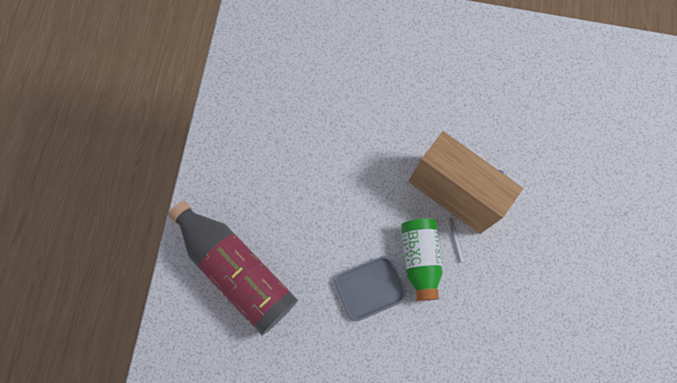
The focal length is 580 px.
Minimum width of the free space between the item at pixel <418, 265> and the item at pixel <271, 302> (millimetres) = 150
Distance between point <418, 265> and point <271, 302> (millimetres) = 199
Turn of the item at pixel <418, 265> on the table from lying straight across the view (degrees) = 85
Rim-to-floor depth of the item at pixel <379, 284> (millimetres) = 8
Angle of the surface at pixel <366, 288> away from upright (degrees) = 90
